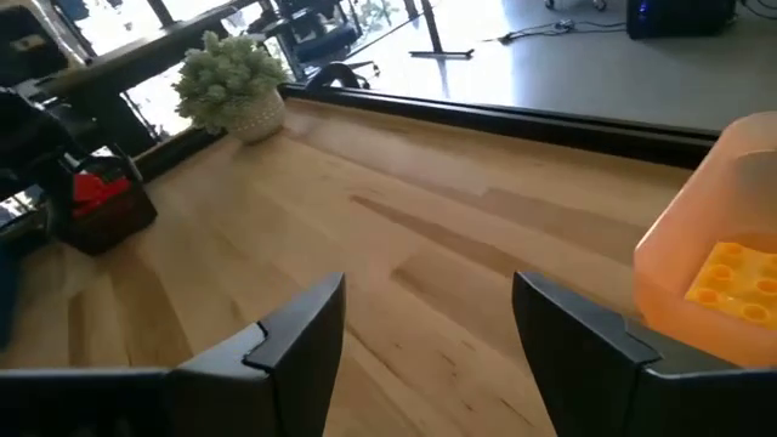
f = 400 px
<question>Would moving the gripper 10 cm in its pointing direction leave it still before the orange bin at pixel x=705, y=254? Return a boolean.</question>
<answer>false</answer>
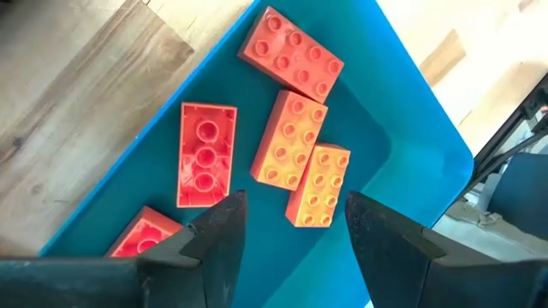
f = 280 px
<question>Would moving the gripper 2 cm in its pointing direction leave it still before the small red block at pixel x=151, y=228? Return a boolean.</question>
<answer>true</answer>
